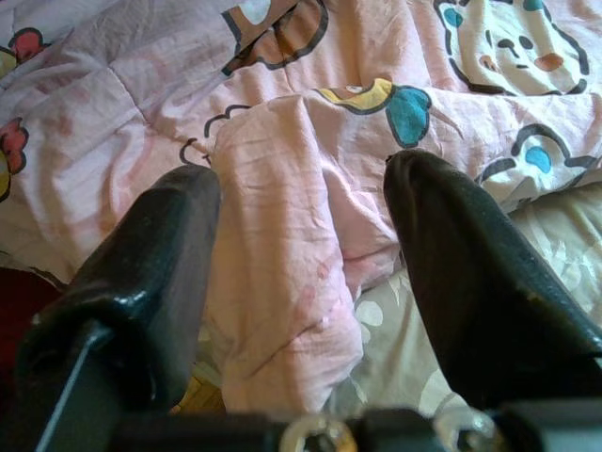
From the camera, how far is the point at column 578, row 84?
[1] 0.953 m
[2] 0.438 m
[2]
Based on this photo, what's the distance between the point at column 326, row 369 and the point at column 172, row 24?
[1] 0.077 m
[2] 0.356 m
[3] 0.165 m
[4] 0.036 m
[2]
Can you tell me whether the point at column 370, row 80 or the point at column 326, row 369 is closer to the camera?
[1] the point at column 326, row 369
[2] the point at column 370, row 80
[1]
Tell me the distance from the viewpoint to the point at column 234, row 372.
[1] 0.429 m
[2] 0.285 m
[2]
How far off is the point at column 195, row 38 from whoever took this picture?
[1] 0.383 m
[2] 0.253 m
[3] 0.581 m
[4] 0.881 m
[1]
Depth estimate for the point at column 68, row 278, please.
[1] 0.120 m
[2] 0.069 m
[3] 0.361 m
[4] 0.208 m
[3]
